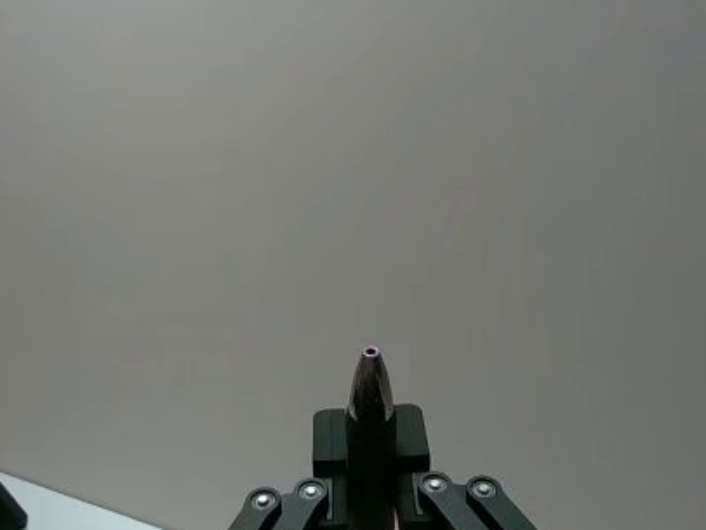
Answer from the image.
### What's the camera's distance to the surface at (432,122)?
434 mm.

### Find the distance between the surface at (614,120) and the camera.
372 mm.

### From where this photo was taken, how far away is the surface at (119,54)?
583 mm.

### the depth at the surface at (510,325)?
440 mm.

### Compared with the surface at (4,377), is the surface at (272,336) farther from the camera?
No.

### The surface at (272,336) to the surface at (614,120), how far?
316 mm.

